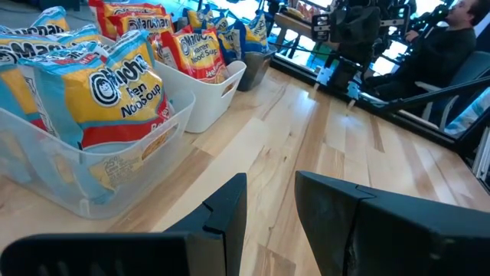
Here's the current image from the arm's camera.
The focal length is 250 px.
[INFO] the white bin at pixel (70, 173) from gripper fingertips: 6.1 inches.
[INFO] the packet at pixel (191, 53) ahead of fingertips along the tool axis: 9.9 inches.
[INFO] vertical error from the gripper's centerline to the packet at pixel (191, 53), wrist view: Up 2.0 inches.
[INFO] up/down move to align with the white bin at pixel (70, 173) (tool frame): Down 1.1 inches.
